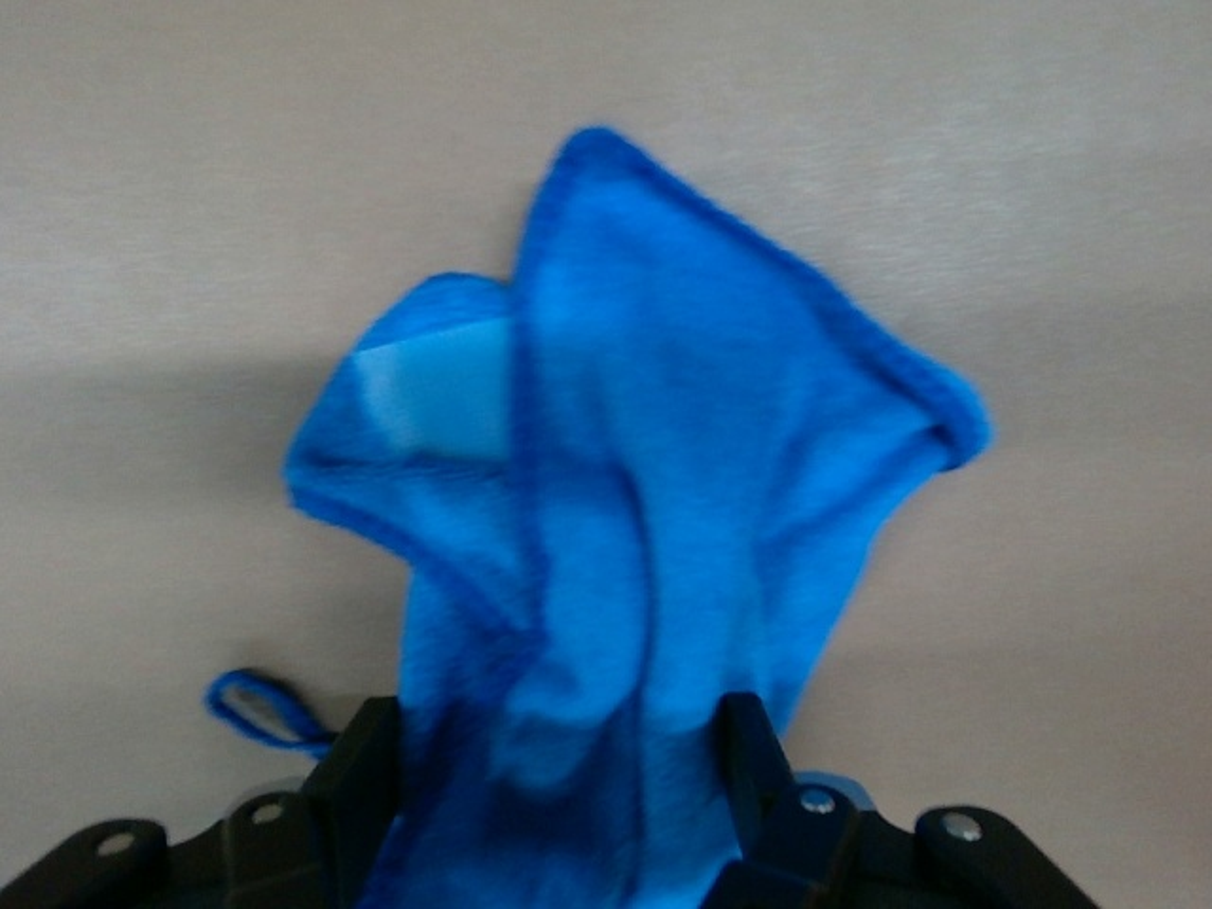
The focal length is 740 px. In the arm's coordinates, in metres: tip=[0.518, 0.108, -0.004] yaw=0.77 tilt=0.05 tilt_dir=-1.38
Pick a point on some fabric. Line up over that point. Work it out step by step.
Fabric: pixel (625, 474)
Where the gripper would land: (562, 724)
Gap right in the picture ≈ 0.015 m
Gap up in the picture ≈ 0.061 m
Picture right, in the arm's axes = (cos(yaw), sin(yaw)) = (cos(0.77), sin(0.77)) = (0.718, 0.696)
Picture up, in the arm's axes = (-sin(yaw), cos(yaw)) = (-0.696, 0.718)
Move = gap right × picture right + gap up × picture up = 0.015 × (0.718, 0.696) + 0.061 × (-0.696, 0.718) = (-0.032, 0.054) m
New position = tip + move = (0.518, 0.108) + (-0.032, 0.054) = (0.486, 0.162) m
Length of the move = √((-0.032)² + 0.054²) = 0.063 m
Lined up already (within 0.02 m)? 0.063 ≥ 0.02, so no
